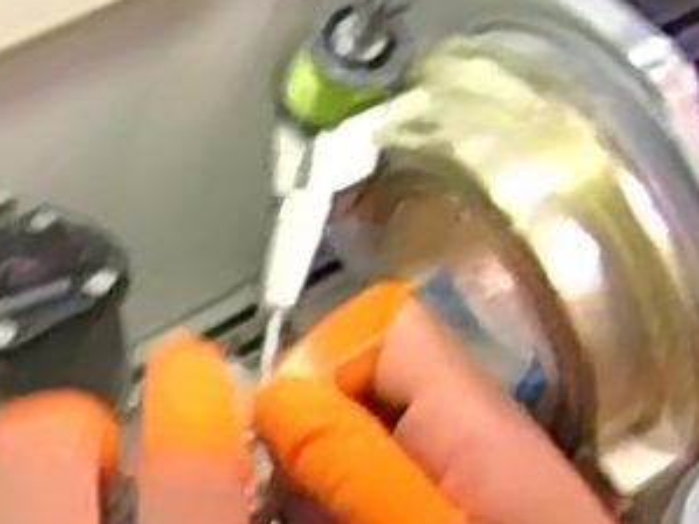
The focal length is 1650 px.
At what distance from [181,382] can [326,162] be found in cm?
8.2

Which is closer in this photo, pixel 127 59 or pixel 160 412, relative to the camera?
pixel 160 412

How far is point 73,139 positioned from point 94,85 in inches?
0.74

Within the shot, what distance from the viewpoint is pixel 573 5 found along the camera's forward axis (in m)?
0.386

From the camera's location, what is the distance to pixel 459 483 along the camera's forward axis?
373 millimetres

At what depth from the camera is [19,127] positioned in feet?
1.579

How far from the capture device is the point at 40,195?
19.81 inches

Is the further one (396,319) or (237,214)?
(237,214)

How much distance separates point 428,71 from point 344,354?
7.4cm

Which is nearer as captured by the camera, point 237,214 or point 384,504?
point 384,504

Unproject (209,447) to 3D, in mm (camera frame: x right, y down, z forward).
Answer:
(-27, 36, 329)

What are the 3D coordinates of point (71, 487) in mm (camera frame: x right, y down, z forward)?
(-53, 43, 325)

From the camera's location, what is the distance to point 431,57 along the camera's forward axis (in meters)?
0.405

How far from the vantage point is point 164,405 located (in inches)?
13.20

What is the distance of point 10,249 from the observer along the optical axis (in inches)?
18.68

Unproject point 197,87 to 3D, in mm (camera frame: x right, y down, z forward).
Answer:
(-46, -53, 505)

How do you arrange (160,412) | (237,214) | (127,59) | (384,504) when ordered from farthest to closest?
(237,214) → (127,59) → (384,504) → (160,412)

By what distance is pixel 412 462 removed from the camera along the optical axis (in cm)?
38.1

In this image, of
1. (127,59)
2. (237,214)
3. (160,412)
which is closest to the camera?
(160,412)

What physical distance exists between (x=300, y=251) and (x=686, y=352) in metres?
0.094

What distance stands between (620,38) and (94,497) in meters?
0.158

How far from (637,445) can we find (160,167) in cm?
19.5

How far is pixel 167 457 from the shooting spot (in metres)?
0.326
